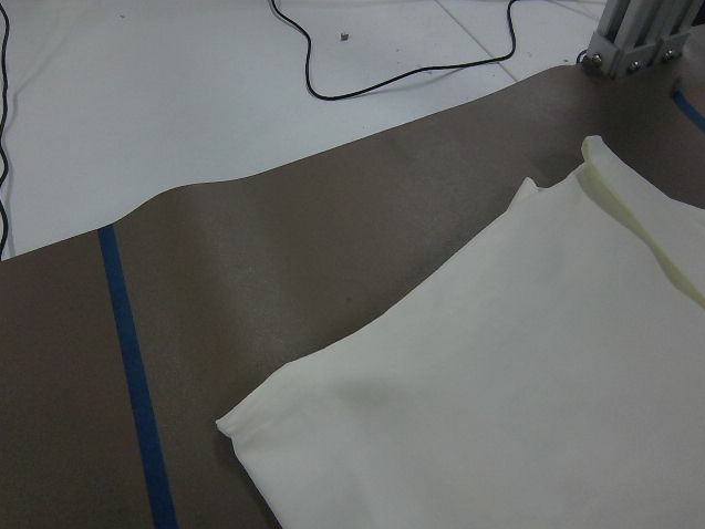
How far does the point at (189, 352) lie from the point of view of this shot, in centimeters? About 27.8 cm
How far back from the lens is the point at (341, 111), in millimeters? About 545 mm
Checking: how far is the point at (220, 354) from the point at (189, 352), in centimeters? About 1.7 cm
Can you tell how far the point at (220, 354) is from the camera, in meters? About 0.277 m
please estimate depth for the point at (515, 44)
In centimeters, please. About 59.3 cm
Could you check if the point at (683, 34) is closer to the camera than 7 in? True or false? False
